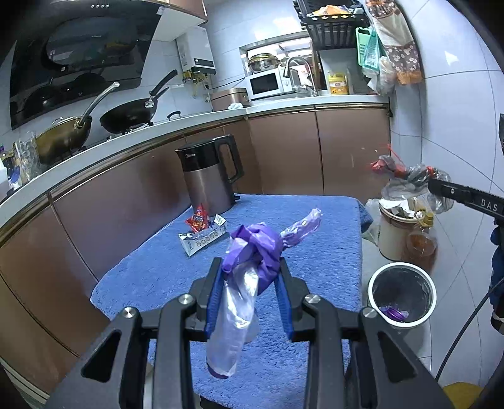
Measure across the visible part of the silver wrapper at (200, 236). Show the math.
Actual size ≈ 12.4 cm
Edge pixels: (182, 246), (225, 224)
Apparent size = √((225 − 182)² + (246 − 224)²) = 48 px
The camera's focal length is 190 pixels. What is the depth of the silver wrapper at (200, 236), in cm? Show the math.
Depth = focal length × actual size / apparent size = 190 × 12.4 / 48 = 49.1 cm
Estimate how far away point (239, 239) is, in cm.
11.3
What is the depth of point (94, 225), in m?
0.408
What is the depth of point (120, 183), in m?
0.483
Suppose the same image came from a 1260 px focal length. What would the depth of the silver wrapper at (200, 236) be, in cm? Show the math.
Depth = focal length × actual size / apparent size = 1260 × 12.4 / 48 = 325.5 cm
